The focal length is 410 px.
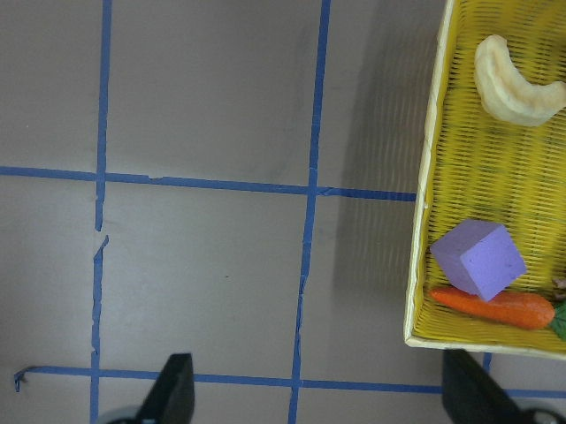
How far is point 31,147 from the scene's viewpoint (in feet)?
1.53

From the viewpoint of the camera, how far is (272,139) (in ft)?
1.55

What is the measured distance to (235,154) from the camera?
1.551 ft

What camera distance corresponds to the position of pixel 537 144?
18.82 inches

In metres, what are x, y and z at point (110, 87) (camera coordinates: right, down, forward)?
(-0.195, -0.142, 0.461)

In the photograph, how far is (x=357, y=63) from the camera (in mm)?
466

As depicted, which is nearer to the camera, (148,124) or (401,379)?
(148,124)

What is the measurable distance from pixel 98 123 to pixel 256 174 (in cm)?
18.8

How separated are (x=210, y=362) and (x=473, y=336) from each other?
0.991 ft

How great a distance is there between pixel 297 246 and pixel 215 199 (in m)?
0.11

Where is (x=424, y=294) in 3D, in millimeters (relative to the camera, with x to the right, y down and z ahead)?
(163, 94, 476)

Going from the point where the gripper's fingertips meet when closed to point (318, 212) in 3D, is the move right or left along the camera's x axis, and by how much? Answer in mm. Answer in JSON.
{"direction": "right", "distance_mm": 29}

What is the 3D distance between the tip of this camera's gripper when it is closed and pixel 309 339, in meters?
0.35

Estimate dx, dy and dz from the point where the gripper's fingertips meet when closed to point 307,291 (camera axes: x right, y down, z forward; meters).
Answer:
(0.016, 0.036, 0.331)

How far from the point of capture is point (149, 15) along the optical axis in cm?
45.4

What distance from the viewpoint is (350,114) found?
0.47 meters

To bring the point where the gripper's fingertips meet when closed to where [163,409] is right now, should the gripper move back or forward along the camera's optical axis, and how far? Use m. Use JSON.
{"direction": "back", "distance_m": 0.049}

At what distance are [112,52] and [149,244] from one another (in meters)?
0.22

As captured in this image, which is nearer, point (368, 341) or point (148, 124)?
point (148, 124)

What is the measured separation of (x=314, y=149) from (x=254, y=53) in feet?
0.42

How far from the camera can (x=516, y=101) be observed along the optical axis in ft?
1.40

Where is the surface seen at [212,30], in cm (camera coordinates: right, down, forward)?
(-8.0, -20.5, 45.8)

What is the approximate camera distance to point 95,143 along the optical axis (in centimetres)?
46.7

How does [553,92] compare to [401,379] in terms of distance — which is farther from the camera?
[401,379]

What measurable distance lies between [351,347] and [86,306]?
0.32 m
